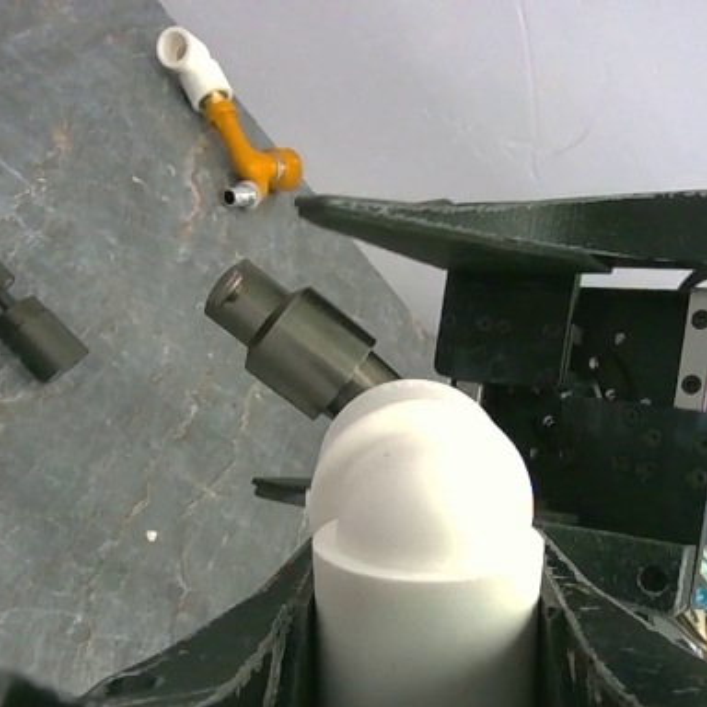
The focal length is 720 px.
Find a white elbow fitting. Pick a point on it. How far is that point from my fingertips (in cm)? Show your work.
Where the fingertips would meet: at (429, 534), depth ≈ 14.9 cm
White elbow fitting: at (420, 496), depth ≈ 9.9 cm
Ahead = object depth − fingertip depth = 9.9 − 14.9 = -5.0 cm
Right of the fingertips ≈ -0.1 cm
Down from the fingertips ≈ -1.2 cm
Straight-line distance = √(ahead² + right² + down²) = √((-5.0)² + (-0.1)² + (-1.2)²) = 5.1 cm
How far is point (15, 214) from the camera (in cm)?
43.1
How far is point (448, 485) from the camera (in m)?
0.100
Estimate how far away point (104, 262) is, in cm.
47.0
